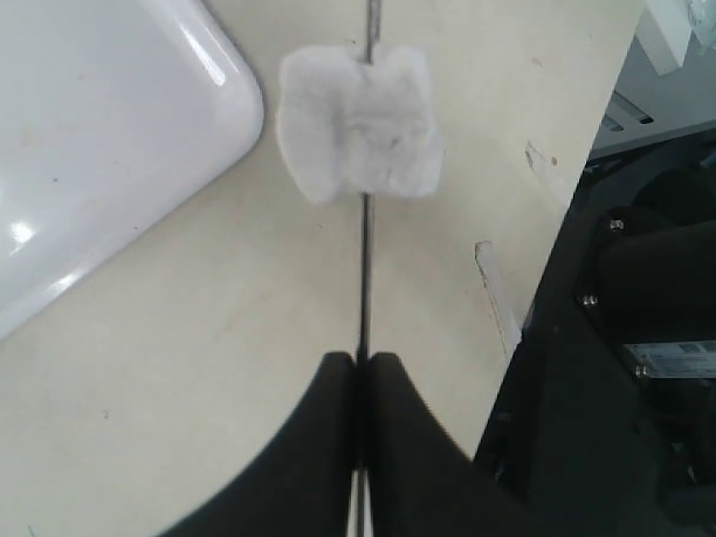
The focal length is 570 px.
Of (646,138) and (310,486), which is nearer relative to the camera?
(310,486)

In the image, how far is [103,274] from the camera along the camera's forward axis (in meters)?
0.210

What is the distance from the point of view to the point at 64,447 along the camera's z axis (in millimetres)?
193

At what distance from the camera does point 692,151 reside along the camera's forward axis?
3113mm

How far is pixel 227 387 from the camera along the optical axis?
0.233 metres

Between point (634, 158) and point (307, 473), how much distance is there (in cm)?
189.5

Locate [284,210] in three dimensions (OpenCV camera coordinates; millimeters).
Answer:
(-34, -27, 267)

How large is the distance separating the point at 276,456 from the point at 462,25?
0.375 m

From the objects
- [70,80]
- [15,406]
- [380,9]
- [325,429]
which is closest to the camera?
[325,429]

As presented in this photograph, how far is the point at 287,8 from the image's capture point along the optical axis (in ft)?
0.951

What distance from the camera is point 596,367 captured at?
1.235ft

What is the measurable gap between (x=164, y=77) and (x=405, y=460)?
8.16 inches

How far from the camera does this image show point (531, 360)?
0.359 m

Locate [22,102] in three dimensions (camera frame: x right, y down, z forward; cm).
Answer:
(-11.7, -5.8, 20.1)

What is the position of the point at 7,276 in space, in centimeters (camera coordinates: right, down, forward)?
(-11.3, 0.3, 18.8)

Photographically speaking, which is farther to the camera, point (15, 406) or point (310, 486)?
point (15, 406)

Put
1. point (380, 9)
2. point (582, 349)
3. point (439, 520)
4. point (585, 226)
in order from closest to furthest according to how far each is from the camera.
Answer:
1. point (439, 520)
2. point (380, 9)
3. point (582, 349)
4. point (585, 226)

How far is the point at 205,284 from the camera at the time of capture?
0.234m

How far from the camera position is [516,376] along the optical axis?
35.8 centimetres

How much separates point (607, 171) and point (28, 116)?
186.7 cm

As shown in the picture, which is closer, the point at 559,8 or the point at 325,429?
the point at 325,429

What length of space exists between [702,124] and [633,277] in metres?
1.456

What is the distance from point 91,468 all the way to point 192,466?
0.117 ft
